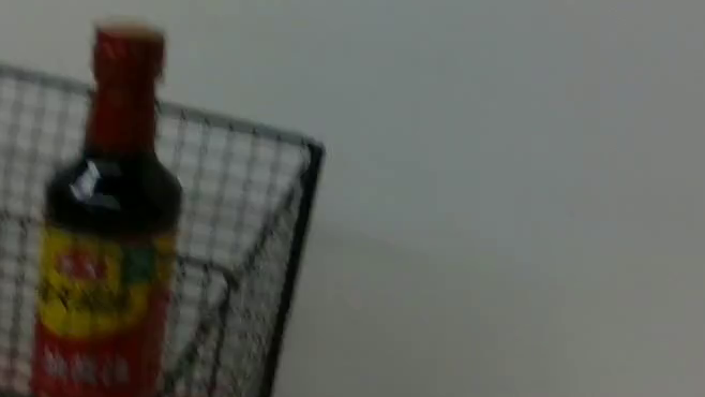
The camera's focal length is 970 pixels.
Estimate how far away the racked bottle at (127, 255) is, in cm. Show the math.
Actual span: about 6.0 cm
Opposite edges: (42, 247), (173, 260)
Span in pixels = sqrt((173 - 42)^2 + (260 - 247)^2) = 132 px
Depth = focal length * actual span / span in pixels = 970 * 6.0 / 132 = 44.1 cm
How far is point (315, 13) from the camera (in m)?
0.57
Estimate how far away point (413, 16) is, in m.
0.57
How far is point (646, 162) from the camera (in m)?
0.57
